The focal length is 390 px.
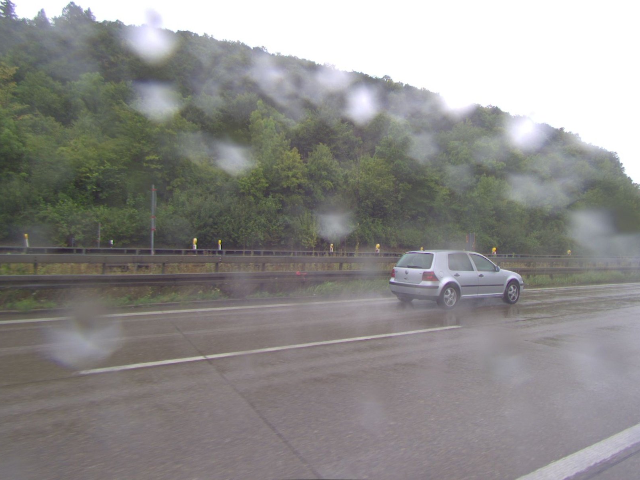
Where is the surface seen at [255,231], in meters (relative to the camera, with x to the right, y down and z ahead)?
(-5.91, -0.72, 36.12)

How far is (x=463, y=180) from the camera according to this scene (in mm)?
54047

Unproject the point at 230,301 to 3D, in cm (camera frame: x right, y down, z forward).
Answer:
(-233, 154, 1029)

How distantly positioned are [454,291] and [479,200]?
51.2 m

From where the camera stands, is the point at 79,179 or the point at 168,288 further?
the point at 79,179

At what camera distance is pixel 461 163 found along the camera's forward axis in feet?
179

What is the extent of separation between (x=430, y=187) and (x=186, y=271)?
4382cm

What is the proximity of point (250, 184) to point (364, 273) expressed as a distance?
1239 inches

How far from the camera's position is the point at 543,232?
6029cm

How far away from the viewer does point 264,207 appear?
1487 inches

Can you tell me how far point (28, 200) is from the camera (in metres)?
29.0

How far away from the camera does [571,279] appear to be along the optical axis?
18.6 metres

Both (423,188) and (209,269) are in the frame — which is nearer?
(209,269)

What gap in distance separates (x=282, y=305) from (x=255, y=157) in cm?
3057

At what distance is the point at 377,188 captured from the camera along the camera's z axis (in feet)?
148

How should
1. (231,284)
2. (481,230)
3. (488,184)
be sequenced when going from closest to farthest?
(231,284)
(481,230)
(488,184)

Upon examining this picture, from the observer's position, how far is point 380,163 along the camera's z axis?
46610mm

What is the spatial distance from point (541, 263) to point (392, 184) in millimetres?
31522

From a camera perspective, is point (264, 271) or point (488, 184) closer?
point (264, 271)

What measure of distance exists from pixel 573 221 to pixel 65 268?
3090 inches

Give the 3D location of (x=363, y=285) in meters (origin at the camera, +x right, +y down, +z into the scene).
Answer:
(0.99, 0.98, 8.95)

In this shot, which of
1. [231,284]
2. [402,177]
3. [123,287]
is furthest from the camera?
[402,177]

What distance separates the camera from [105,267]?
968cm
